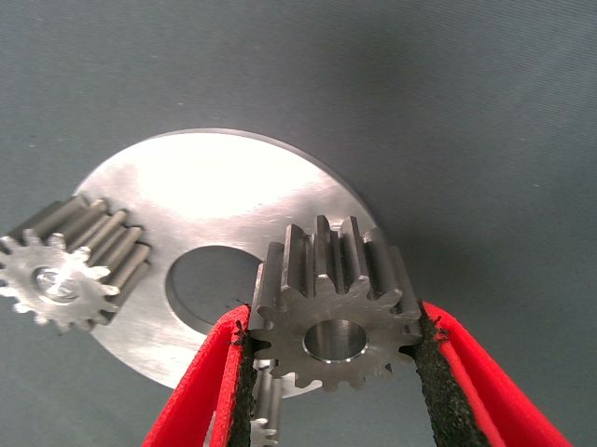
[request] Ignore everything else; how wide is the mounted gear near (334, 302)?
1. 3.8 centimeters
2. 1.2 centimeters
3. 2.2 centimeters
4. 0.7 centimeters
[reply] 1
[request] The mounted gear near (334, 302) is how far from the camera?
1. 2.7 centimeters
2. 5.6 centimeters
3. 8.0 centimeters
4. 3.9 centimeters
[reply] 3
